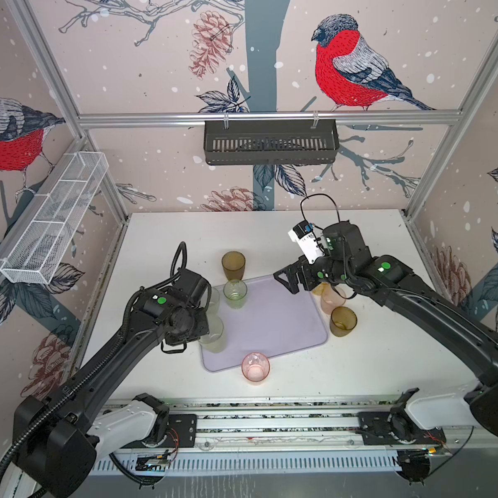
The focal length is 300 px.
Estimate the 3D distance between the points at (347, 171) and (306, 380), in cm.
74.2
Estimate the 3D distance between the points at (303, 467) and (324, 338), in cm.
32.0
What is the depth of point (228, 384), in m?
0.83
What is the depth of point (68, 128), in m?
0.94
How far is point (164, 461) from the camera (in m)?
0.71
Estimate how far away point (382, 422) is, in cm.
74.6
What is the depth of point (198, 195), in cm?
121.0
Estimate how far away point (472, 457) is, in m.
0.70
